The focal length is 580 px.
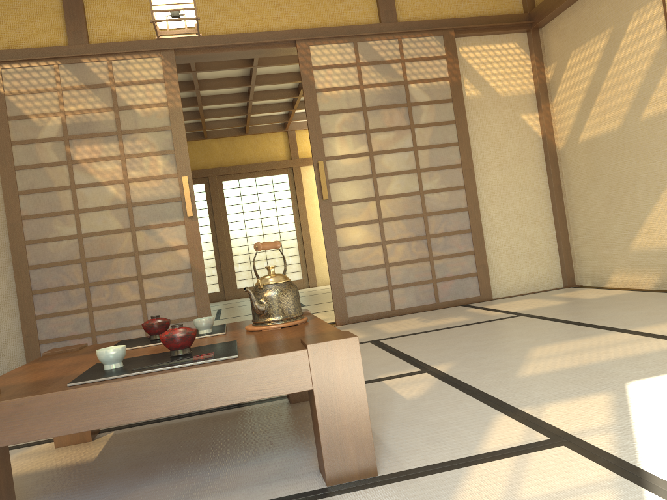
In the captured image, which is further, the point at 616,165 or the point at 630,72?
the point at 616,165

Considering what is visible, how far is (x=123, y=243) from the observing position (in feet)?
14.0

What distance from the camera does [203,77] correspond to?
742 cm

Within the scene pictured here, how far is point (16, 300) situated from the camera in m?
4.21

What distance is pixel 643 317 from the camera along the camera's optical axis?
3029mm

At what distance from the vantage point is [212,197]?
10.2 meters

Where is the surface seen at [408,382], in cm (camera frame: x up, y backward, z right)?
(-54, -234, 31)

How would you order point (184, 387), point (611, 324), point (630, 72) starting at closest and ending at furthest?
1. point (184, 387)
2. point (611, 324)
3. point (630, 72)

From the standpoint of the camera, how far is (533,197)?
4.96m

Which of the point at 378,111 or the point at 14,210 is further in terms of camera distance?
the point at 378,111

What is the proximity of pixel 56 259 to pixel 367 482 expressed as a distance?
11.5ft

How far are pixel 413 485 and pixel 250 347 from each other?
55 cm

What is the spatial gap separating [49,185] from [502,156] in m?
3.59

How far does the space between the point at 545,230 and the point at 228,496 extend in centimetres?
418

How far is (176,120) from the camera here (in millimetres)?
4347

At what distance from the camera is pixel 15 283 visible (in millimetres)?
4116

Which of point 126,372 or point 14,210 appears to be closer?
point 126,372

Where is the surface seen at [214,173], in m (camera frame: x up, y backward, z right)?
(1.36, -10.24, -2.11)

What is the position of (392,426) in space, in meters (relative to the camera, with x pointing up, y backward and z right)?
(-0.55, -1.81, 0.18)

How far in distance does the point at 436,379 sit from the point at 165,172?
2.83 metres

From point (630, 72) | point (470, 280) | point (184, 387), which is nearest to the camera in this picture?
point (184, 387)

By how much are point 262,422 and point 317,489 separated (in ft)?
2.29

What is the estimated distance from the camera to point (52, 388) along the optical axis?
4.44ft
